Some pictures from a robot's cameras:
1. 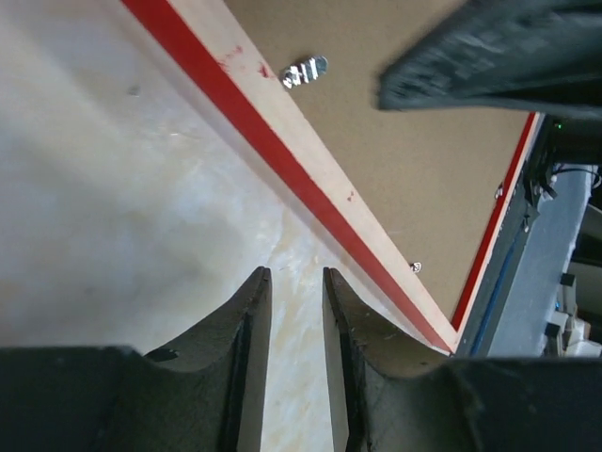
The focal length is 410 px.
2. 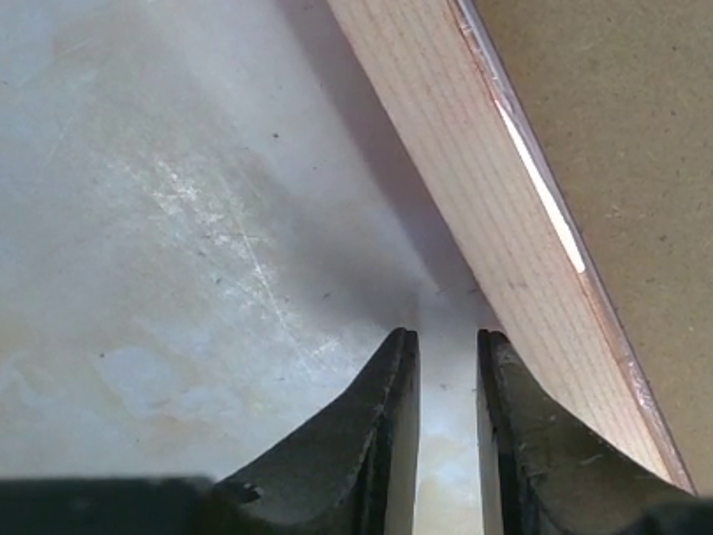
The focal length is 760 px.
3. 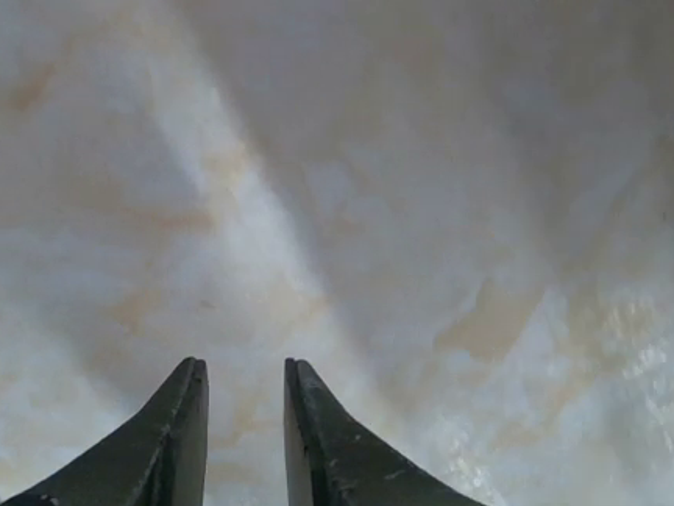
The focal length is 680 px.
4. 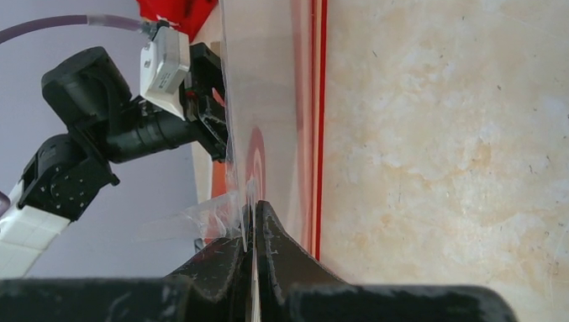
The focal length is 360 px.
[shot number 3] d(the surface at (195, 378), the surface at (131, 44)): 102mm
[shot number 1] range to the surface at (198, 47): 123mm
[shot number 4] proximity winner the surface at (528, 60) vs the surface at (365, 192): the surface at (528, 60)
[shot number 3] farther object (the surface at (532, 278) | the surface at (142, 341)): the surface at (532, 278)
